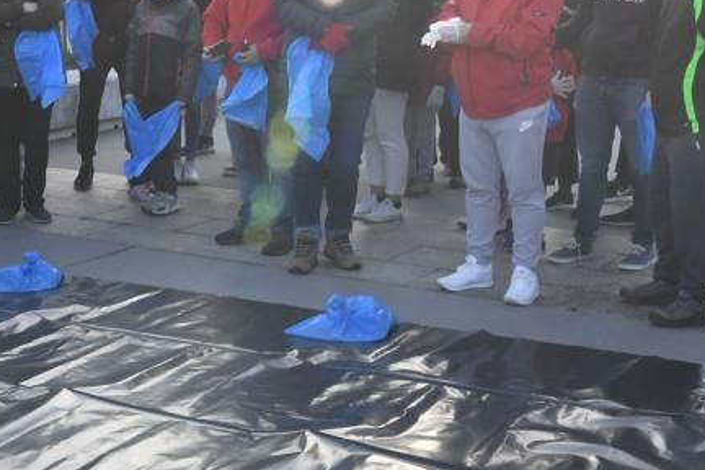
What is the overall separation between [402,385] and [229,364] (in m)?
0.71

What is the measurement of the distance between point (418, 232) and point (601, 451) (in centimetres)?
355

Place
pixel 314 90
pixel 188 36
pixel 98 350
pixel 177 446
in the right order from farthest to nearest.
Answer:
pixel 188 36
pixel 314 90
pixel 98 350
pixel 177 446

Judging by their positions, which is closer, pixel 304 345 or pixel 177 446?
pixel 177 446

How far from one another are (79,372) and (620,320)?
2592mm

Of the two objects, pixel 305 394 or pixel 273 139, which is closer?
pixel 305 394

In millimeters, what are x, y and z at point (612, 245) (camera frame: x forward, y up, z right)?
(7718, -65, 1506)

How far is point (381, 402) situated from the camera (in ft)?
16.0

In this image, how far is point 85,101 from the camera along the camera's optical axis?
8.74 m

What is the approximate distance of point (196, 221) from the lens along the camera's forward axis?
8046 millimetres

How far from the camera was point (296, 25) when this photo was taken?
682 cm

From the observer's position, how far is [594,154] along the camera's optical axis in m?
7.09

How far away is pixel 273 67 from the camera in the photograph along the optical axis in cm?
717

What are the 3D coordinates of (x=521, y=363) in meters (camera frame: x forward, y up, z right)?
(5.42, -0.53, 0.69)

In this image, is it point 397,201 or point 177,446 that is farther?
point 397,201

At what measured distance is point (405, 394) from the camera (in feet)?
16.3

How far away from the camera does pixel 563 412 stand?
4824mm

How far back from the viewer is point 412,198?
29.3ft

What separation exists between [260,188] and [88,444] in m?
3.38

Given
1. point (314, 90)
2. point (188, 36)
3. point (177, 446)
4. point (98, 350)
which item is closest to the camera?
point (177, 446)

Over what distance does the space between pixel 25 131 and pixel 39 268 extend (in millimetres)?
1747

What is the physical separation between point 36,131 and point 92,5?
134 cm

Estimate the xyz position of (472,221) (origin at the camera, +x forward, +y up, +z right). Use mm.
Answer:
(6652, 68, 601)
